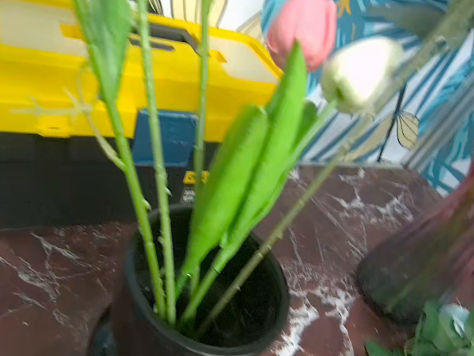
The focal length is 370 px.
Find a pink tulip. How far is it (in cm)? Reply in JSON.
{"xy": [305, 20], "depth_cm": 20.9}
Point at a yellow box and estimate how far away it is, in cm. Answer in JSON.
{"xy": [16, 71], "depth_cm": 27.7}
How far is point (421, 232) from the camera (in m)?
0.433
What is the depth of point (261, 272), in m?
0.220
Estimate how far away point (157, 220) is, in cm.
20.5
